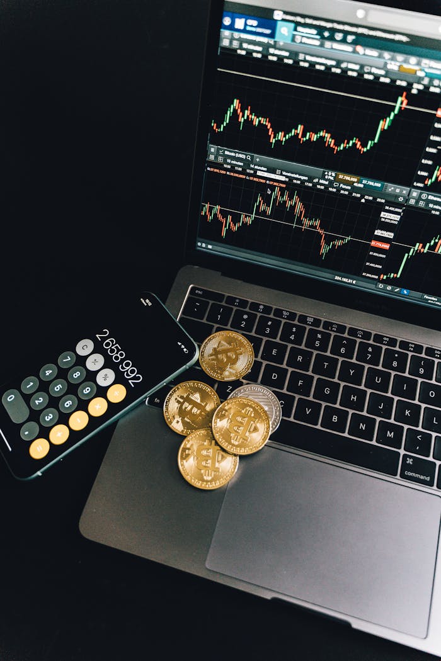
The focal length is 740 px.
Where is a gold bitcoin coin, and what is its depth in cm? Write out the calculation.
Location: (205, 461)
Edge pixels: (184, 438), (225, 484)
Size in the image = √((225 - 184)² + (484 - 438)²) = 62 px
Actual size ≈ 4.0 cm
Distance = focal length · actual size / size in the image = 740 · 4.0 / 62 = 47.7 cm
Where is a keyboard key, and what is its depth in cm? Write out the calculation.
Location: (337, 447)
Edge pixels: (276, 430), (398, 464)
Size in the image = √((398 - 276)² + (464 - 430)²) = 127 px
Actual size ≈ 8.5 cm
Distance = focal length · actual size / size in the image = 740 · 8.5 / 127 = 49.5 cm
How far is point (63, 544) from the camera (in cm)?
47.7
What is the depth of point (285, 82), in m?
0.451
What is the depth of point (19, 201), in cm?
58.1
